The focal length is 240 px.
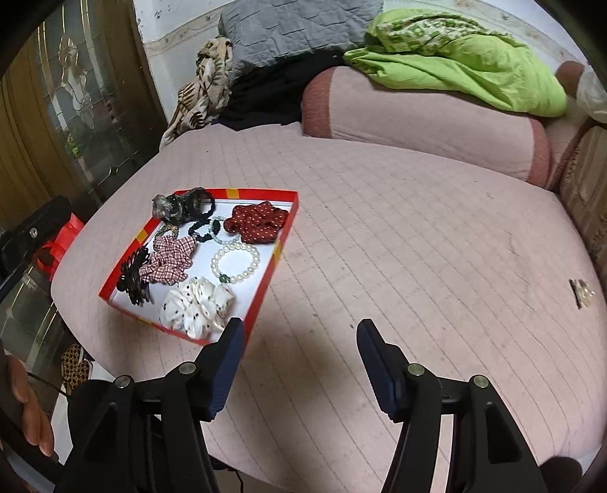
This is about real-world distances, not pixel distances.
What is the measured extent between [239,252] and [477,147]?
2.128 ft

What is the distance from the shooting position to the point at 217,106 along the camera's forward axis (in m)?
0.738

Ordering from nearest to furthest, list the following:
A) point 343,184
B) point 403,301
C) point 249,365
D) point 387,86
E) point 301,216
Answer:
point 249,365 < point 403,301 < point 301,216 < point 343,184 < point 387,86

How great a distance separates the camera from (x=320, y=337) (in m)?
0.235

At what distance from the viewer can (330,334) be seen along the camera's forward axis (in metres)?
0.237

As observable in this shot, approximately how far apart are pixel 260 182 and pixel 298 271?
9.60 inches

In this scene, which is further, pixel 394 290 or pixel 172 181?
pixel 172 181

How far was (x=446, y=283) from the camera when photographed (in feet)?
0.876

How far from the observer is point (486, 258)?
0.285m

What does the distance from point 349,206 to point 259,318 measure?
0.766ft

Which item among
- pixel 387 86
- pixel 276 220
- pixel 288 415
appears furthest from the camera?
pixel 387 86

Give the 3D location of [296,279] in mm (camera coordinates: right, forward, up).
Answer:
(-8, 293, -42)

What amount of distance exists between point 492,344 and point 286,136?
26.85 inches

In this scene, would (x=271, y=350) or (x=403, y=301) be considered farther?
(x=403, y=301)

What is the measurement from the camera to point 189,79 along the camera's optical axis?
88.4 centimetres

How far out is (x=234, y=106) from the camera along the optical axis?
2.326ft

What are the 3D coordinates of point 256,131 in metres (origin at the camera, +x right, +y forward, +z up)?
(-0.143, 0.656, 0.360)

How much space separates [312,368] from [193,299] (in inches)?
6.09

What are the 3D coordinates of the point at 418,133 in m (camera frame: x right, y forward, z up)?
(0.310, 0.525, 0.308)

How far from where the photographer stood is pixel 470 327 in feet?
0.717

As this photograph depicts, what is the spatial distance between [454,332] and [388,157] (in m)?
0.422

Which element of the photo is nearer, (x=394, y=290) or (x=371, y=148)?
(x=394, y=290)

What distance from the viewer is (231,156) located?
1.866 feet
